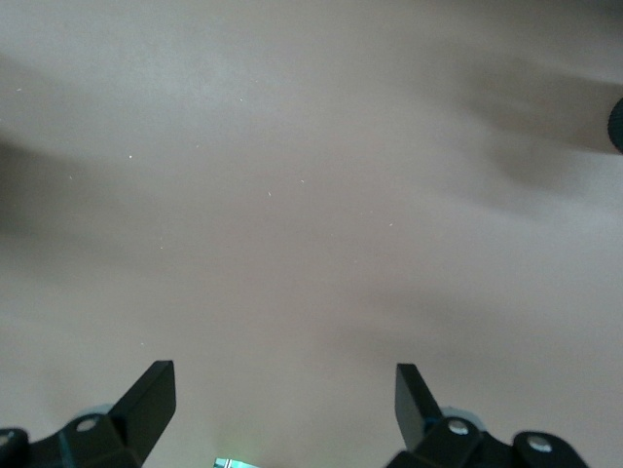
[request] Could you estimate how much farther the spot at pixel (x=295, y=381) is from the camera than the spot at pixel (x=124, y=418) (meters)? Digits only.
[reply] 0.527
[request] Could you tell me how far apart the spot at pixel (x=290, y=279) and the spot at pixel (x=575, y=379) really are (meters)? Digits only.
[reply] 0.504
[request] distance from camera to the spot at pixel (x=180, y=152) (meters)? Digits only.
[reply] 0.575
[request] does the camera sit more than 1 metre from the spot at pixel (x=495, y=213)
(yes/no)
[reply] No
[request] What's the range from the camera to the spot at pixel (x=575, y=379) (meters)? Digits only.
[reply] 0.622
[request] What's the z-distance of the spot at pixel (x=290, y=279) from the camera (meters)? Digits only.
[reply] 0.607
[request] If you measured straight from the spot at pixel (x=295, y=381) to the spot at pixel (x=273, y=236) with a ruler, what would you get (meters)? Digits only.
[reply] 0.254
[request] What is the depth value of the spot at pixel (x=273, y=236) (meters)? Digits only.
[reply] 0.594
